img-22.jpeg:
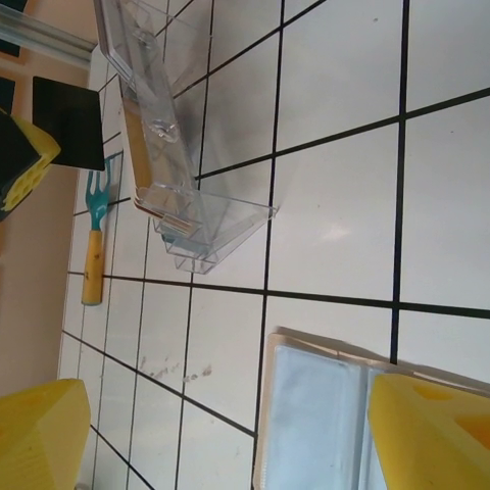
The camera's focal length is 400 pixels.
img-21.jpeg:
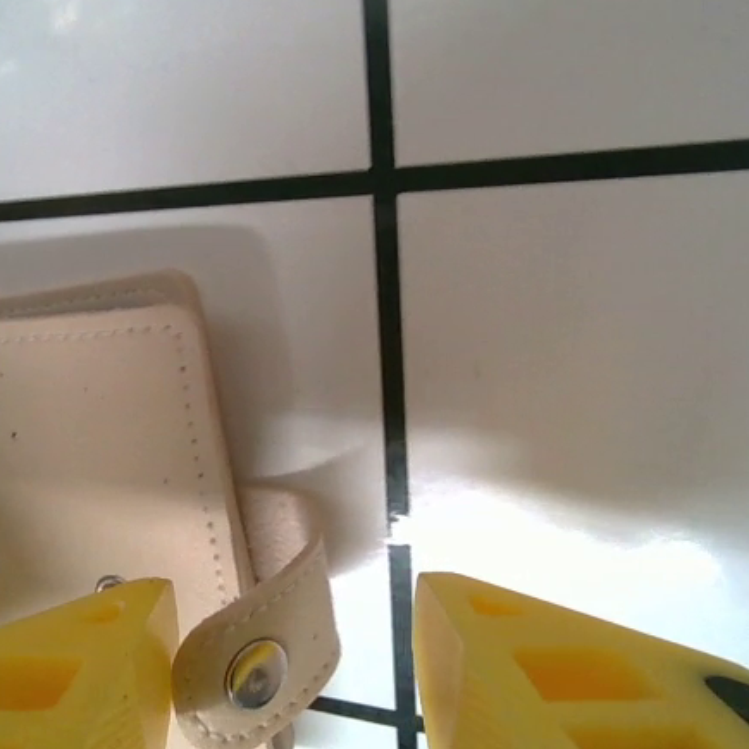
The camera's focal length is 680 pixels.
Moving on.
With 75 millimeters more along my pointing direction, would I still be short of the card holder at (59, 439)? No.
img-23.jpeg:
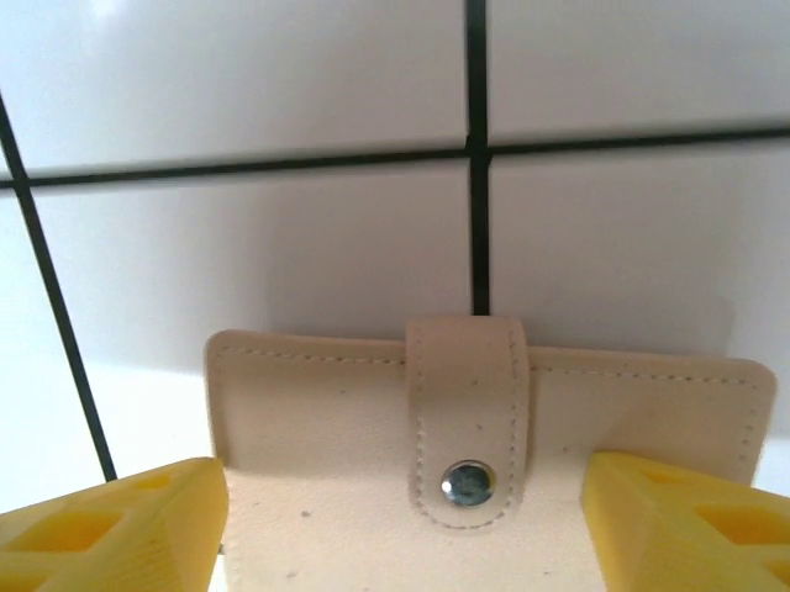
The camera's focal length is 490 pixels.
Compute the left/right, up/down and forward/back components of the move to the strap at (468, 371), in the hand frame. Right 11 millimeters, up 22 millimeters, forward 5 millimeters.
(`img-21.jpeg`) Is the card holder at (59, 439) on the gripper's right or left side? Left.
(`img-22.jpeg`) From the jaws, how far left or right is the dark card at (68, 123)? Left 121 millimeters.
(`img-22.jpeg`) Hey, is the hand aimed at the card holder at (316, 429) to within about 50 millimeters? No.
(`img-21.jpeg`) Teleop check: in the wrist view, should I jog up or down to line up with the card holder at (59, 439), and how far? Up 7 millimeters.
